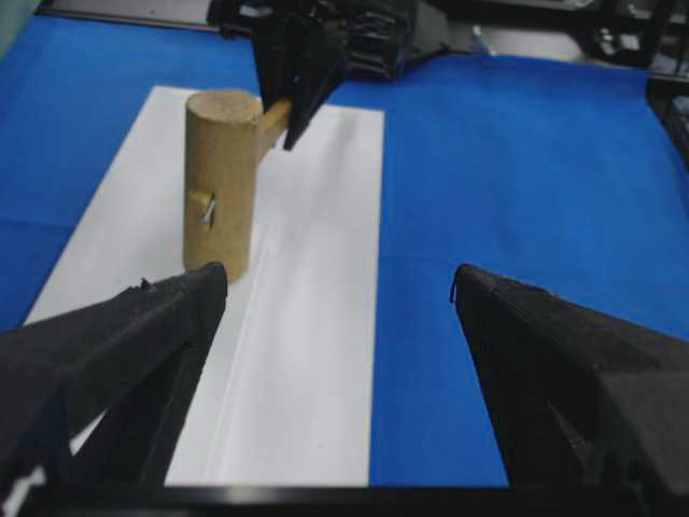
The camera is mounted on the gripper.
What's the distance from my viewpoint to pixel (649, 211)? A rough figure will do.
58 centimetres

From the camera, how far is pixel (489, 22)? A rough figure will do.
84 centimetres

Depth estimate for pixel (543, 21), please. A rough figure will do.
86 centimetres

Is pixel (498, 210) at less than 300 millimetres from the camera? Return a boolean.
false

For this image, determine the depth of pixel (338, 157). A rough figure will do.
60 centimetres

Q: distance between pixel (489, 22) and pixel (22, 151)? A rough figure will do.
57 centimetres

